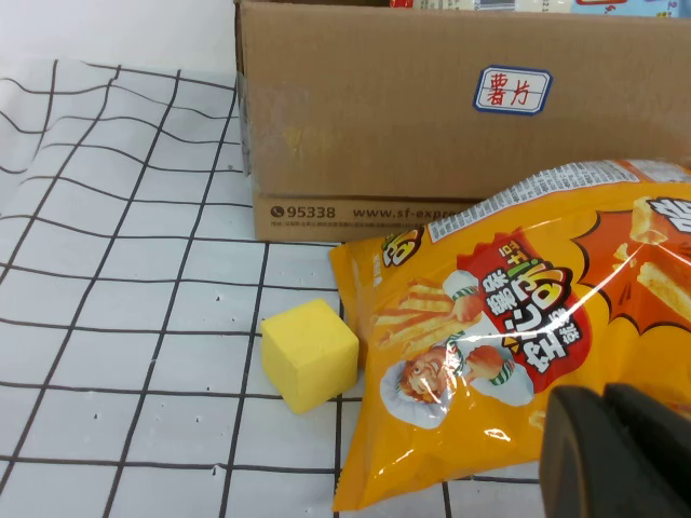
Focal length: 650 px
How much distance separates the camera from point (570, 490)? Give it in m. No need to be exact.
0.10 m
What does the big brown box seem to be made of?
It seems to be made of cardboard.
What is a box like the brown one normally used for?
It is normally used for storing or shipping goods.
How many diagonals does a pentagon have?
Five diagonals
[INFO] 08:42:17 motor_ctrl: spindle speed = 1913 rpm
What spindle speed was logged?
The logged spindle speed was 1913 rpm.
Depth of the chips bag near (518, 325) from the viewer? Give it in m. No need to be exact.
0.28 m
Pick the farther one: point (584, 64) or point (517, 274).
point (584, 64)
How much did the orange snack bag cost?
I can't tell the bag's price from the photo.
